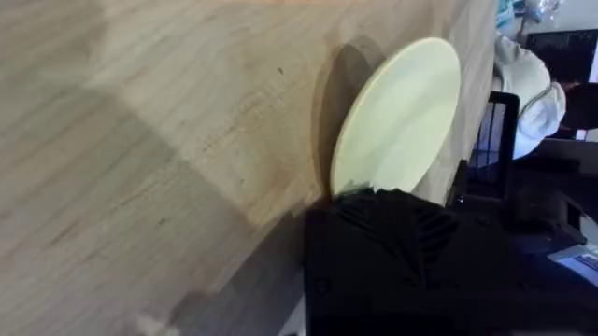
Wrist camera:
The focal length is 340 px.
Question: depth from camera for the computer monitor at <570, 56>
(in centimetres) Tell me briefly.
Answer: Around 174.5 cm.

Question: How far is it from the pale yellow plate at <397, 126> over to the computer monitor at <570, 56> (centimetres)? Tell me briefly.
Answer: Estimated: 216.1 cm.

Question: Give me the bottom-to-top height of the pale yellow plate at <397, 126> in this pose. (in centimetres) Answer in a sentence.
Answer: It stands 5.4 cm high.

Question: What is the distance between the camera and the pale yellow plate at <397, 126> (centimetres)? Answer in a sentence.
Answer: It's roughly 16.3 cm from the lens.

